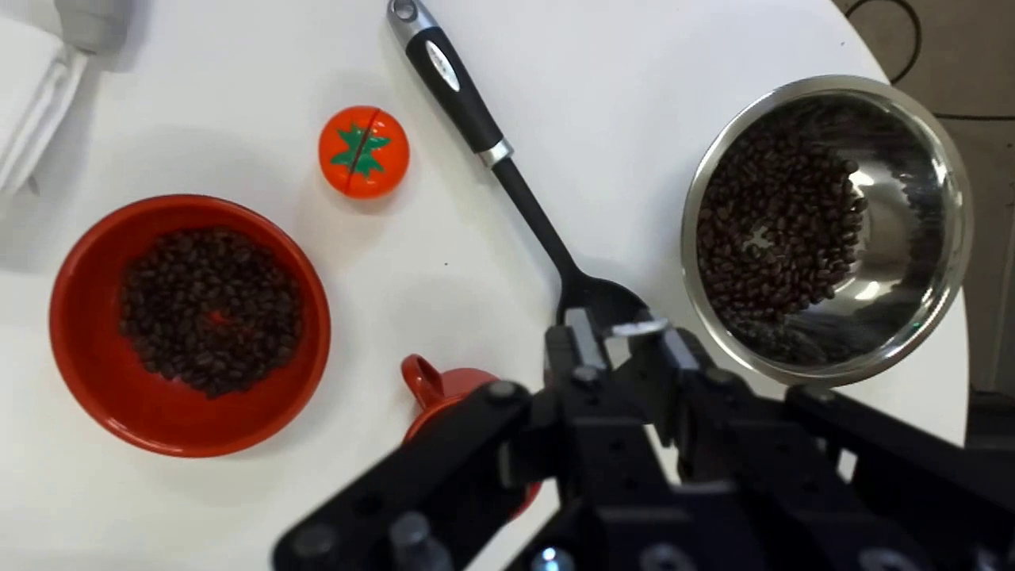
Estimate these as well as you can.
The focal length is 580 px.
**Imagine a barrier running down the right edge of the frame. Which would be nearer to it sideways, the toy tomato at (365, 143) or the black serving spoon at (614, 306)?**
The black serving spoon

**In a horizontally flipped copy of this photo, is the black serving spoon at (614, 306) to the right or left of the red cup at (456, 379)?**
Left

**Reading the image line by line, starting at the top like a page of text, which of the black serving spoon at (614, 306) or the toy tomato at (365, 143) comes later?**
The black serving spoon

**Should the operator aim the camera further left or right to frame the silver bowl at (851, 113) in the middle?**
Right

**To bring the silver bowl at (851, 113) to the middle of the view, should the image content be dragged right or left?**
Left

